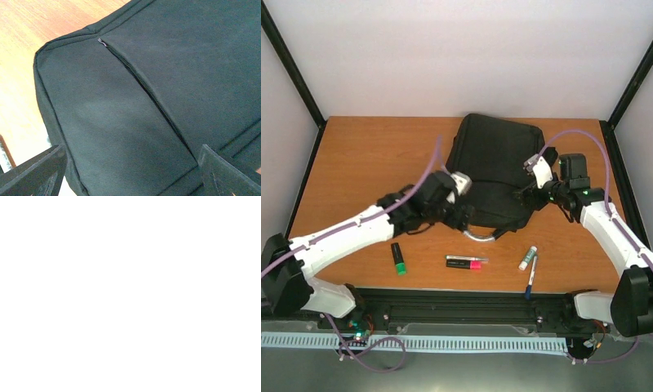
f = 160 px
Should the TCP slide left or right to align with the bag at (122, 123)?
left
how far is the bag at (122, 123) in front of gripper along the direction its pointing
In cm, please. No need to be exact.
7
